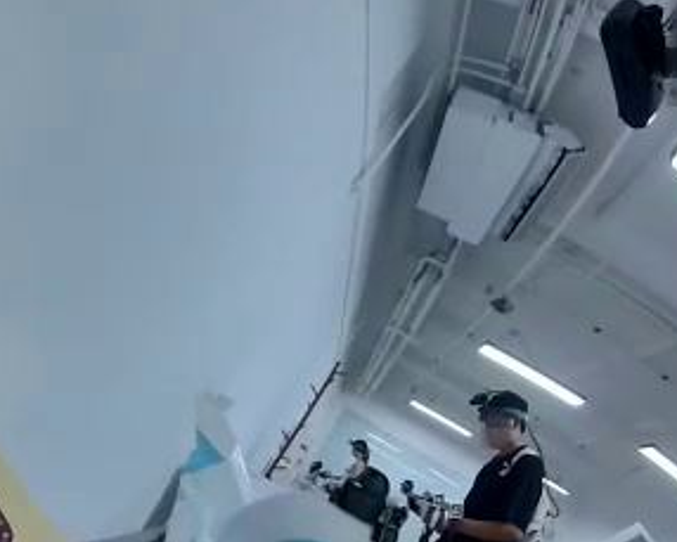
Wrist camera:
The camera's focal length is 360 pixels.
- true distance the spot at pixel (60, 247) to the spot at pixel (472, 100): 7.6 ft
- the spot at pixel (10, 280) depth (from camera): 1.1 ft
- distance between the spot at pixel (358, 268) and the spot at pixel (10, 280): 7.6 ft
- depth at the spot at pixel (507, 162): 7.1 ft
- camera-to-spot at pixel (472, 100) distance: 7.0 ft
